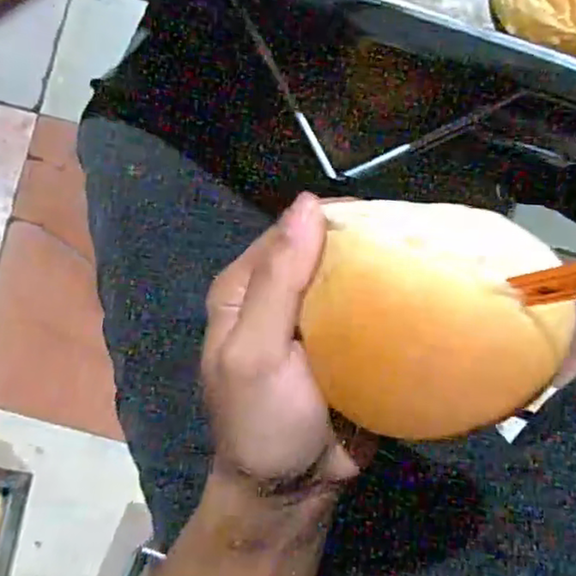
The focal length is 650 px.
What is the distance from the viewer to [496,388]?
8.21 inches

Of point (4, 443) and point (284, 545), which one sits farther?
point (4, 443)

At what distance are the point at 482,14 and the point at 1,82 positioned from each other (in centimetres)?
77.0

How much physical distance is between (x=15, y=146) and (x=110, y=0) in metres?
0.241

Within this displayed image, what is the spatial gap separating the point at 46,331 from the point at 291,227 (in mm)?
840

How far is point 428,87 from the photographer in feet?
1.199

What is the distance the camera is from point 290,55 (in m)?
0.379

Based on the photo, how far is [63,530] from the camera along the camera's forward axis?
1000mm

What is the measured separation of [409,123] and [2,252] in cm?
74.2

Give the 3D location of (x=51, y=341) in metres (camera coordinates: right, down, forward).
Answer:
(-0.341, 0.074, 0.990)

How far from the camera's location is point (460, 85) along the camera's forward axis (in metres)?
0.361

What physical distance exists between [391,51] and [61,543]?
90.1 centimetres

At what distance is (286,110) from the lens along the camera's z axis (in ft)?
1.256

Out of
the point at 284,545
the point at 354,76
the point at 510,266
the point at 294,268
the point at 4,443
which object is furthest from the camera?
the point at 4,443

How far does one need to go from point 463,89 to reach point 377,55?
5.5cm

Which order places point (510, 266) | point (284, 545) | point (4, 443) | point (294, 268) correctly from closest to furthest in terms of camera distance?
point (510, 266), point (294, 268), point (284, 545), point (4, 443)

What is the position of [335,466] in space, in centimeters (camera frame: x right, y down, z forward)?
(2.0, 6.8, 25.7)

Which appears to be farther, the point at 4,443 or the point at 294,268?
the point at 4,443

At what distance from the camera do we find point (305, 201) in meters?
0.228

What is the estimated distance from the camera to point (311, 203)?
227mm

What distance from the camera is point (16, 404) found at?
97.5 centimetres

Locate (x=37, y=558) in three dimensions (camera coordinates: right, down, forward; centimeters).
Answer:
(-34.6, 37.4, 97.7)
